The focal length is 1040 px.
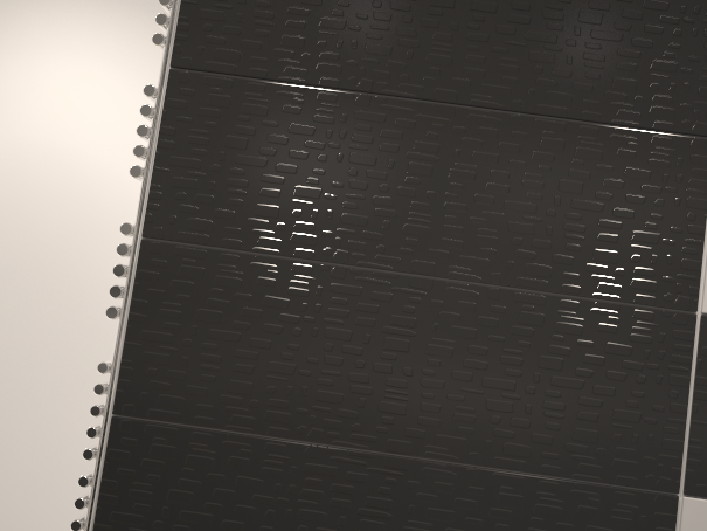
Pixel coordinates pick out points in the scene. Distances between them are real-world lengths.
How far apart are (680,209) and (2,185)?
1982 mm

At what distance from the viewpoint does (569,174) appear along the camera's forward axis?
5.37 ft

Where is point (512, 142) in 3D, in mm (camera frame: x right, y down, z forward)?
(255, -198, 1644)

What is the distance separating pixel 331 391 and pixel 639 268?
0.52 metres

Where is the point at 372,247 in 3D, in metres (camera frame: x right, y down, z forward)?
(0.03, -0.03, 1.65)

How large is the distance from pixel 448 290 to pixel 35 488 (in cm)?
168

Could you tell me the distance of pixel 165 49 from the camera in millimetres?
1749

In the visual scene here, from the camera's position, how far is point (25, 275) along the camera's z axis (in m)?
2.91

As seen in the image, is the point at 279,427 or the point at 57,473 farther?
the point at 57,473

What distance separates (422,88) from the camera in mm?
1657

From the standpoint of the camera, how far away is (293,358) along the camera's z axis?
1.65m

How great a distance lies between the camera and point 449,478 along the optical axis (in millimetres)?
1630

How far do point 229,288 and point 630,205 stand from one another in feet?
2.14

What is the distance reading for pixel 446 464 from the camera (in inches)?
64.2

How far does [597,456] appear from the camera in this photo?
5.31 ft

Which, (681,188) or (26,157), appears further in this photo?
(26,157)

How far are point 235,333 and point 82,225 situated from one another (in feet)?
4.53

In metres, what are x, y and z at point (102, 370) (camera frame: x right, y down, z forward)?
(-0.41, 0.17, 1.73)

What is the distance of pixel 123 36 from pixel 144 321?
1.48 m

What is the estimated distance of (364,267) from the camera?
5.44 feet

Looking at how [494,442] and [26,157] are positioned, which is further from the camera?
[26,157]
